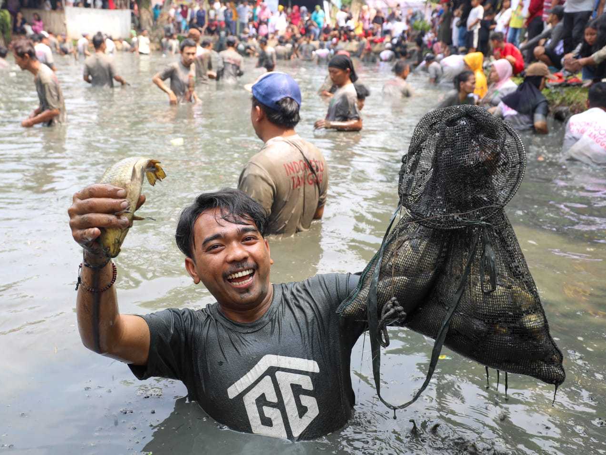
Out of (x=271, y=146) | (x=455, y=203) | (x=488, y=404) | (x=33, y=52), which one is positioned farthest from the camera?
(x=33, y=52)

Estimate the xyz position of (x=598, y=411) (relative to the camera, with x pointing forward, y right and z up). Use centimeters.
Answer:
(306, 148, -92)

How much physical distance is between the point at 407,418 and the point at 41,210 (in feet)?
14.8

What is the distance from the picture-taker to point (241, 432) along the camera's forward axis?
2598mm

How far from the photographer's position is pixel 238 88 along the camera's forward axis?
50.7 ft

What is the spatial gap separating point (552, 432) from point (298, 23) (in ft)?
116

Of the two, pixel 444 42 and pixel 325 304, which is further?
pixel 444 42

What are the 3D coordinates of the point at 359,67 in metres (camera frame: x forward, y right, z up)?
(26.86, 2.46, 7.02)

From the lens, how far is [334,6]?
1609 inches

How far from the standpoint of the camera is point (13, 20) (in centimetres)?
2814

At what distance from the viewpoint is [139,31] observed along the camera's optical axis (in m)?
33.6

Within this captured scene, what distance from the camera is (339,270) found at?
4881 millimetres

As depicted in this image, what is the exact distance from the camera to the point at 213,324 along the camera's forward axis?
2.68 meters

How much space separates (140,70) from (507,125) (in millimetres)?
20131

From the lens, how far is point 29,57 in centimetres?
862

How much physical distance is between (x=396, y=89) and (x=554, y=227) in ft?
30.8

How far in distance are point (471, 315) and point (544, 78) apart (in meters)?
10.2

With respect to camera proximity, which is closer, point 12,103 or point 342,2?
point 12,103

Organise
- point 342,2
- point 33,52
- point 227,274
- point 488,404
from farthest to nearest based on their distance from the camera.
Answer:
point 342,2, point 33,52, point 488,404, point 227,274

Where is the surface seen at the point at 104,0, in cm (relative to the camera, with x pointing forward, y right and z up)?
(3216, -1047, 1196)

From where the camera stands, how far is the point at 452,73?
1712 cm

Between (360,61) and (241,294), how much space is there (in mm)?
29188

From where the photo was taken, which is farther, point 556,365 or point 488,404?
point 488,404
